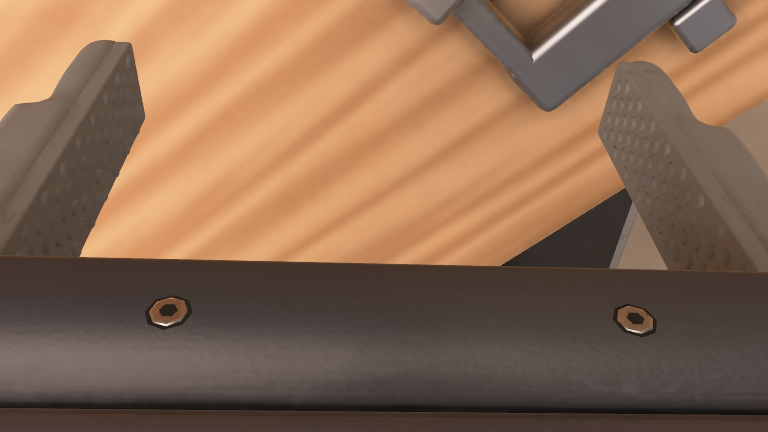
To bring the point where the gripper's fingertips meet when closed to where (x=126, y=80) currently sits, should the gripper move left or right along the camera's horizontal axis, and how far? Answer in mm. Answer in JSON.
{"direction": "left", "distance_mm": 54}

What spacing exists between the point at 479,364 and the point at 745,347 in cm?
2.9

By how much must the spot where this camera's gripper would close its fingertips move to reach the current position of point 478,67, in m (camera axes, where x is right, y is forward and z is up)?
(0.041, 0.124, 0.033)

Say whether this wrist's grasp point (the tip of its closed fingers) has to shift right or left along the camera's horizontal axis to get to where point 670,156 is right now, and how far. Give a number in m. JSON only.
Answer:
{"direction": "right", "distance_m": 0.057}

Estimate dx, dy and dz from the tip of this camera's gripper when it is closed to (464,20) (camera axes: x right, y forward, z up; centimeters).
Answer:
(3.2, 9.5, 4.4)

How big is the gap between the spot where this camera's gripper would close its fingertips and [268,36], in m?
0.129

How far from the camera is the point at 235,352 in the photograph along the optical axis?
0.068m

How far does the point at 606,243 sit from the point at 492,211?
2.560 feet

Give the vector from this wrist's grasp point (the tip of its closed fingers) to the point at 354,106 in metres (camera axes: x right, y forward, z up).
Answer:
(-0.011, 0.134, 0.018)

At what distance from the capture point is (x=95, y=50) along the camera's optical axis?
145 mm

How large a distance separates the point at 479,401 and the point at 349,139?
24.7cm

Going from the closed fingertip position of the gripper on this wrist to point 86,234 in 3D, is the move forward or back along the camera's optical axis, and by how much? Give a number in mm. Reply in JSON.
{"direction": "back", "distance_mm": 33}

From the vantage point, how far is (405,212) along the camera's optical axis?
0.332 metres

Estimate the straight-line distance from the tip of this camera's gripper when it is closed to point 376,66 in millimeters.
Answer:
127

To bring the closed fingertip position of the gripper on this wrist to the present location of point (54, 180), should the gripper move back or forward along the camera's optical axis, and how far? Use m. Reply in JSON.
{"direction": "back", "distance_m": 0.048}

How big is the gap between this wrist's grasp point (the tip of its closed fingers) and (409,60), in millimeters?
127

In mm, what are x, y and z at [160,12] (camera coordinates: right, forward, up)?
(-88, 266, 80)

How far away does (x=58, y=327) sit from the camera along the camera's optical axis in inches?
2.72

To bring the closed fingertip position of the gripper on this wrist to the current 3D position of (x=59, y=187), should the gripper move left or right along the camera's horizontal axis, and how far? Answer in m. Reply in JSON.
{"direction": "left", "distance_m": 0.053}

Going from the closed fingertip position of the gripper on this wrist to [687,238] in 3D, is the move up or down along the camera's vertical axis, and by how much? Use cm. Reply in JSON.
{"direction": "down", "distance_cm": 3.4}
